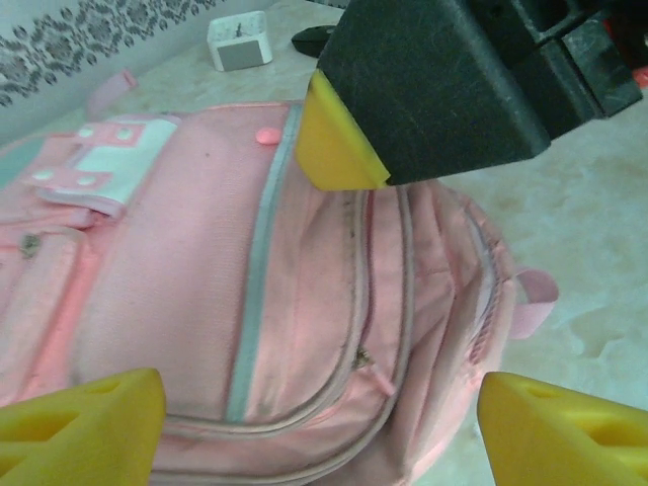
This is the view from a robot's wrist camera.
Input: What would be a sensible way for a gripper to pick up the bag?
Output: Grip a strap or fabric fold firmly
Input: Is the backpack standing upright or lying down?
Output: Lying down
Input: How far away from the viewer does pixel 489,240 sit (millimeters)? Roughly is fine. Reply in plain English.
Output: Maybe 251 mm.
Input: Which of pixel 255,436 and pixel 180,136 is at the greater distance from the camera? Reply in plain English.
Output: That would be pixel 180,136.
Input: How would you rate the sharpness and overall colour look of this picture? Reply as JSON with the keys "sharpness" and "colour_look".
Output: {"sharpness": "slightly soft", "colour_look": "pale and washed out"}
Input: Given the loose strap at 533,303 and pixel 533,168, return the one closer to the camera. Reply in plain English.
Output: Pretty sure it's the loose strap at 533,303.
Input: Which is closest to the camera between pixel 187,310 and pixel 516,307? Reply in plain English.
Output: Pixel 187,310 sits closer.
